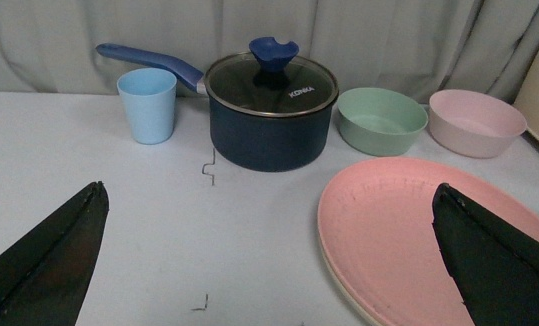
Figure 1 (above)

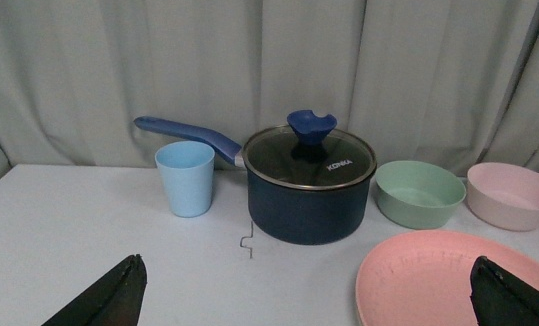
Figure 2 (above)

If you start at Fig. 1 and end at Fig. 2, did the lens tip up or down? up
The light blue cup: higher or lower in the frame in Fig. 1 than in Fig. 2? higher
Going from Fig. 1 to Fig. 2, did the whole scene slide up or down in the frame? down
